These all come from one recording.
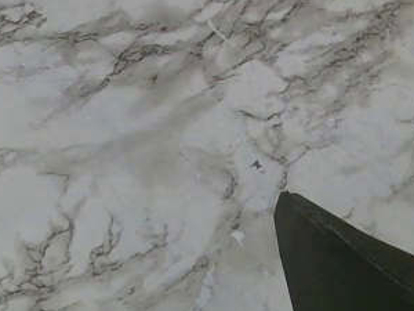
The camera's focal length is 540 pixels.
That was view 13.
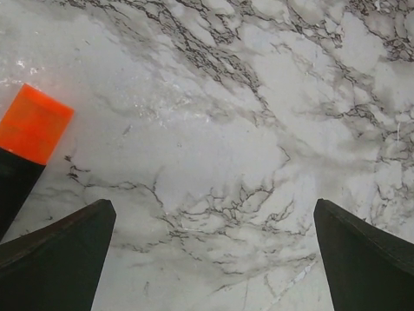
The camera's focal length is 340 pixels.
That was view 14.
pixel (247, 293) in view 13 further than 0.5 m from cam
no
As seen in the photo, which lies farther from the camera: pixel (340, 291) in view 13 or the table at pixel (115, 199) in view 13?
the table at pixel (115, 199) in view 13
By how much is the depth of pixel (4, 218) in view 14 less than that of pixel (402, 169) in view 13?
0.203 m
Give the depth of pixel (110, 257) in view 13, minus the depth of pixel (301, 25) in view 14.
0.056 m
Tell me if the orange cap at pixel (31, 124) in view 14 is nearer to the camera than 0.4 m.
yes
